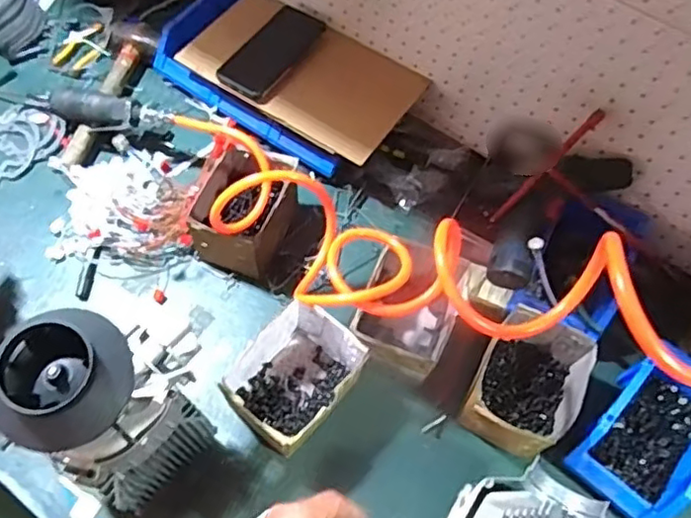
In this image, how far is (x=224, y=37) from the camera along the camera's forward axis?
89.8cm

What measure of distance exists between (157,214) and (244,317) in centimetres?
18.7

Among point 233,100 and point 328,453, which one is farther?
point 233,100

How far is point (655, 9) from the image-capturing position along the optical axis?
25.02 inches

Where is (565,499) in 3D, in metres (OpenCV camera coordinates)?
(0.214, 0.235, 0.604)

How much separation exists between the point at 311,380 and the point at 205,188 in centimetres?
28.1

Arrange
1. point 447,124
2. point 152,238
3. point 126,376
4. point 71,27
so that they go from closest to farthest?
point 126,376, point 152,238, point 447,124, point 71,27

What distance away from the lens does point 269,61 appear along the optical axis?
0.877 m

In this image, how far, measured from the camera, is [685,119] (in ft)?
2.315

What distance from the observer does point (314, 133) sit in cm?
84.5

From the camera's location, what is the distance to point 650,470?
28.47 inches

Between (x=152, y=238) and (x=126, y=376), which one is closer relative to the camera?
(x=126, y=376)

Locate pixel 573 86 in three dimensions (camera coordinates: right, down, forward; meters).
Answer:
(0.268, -0.203, 0.757)

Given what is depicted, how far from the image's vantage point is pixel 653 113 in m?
0.722

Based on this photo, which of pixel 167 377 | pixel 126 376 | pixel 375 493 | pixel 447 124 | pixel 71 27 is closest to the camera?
pixel 126 376

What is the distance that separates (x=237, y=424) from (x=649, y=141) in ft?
1.954

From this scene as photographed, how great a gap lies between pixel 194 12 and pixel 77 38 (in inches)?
8.64

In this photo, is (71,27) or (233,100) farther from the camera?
(71,27)

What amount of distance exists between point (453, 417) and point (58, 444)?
1.562ft

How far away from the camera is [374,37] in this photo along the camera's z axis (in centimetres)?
89.9

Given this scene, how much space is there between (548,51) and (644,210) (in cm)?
24.7

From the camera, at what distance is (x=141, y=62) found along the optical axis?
0.970m

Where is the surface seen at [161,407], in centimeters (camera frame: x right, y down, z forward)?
(-16.2, 13.1, 52.6)
